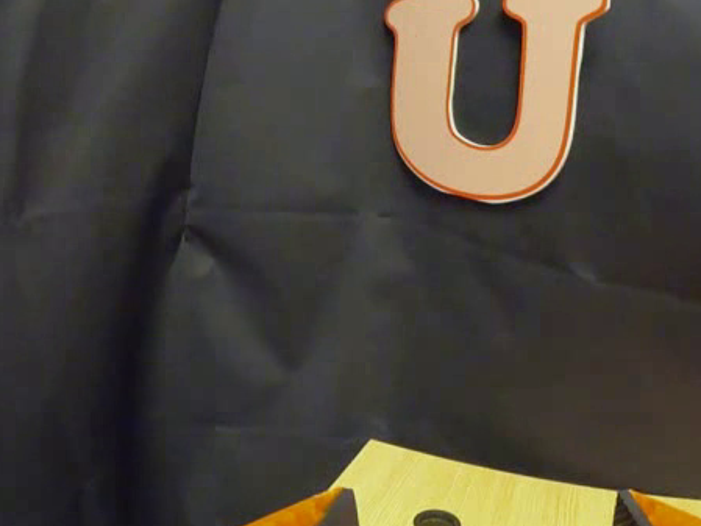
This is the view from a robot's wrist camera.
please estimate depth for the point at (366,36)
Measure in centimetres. 64.0
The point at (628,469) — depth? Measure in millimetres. 544
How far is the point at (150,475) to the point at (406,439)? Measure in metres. 0.429
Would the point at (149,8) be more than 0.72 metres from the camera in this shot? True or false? false
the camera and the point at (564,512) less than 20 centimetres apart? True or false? false
